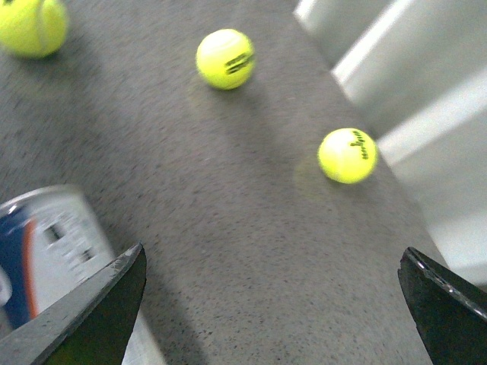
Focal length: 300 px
forward reach from the jaw tips to the can: 8 centimetres
the can sideways distance from gripper: 13 centimetres left
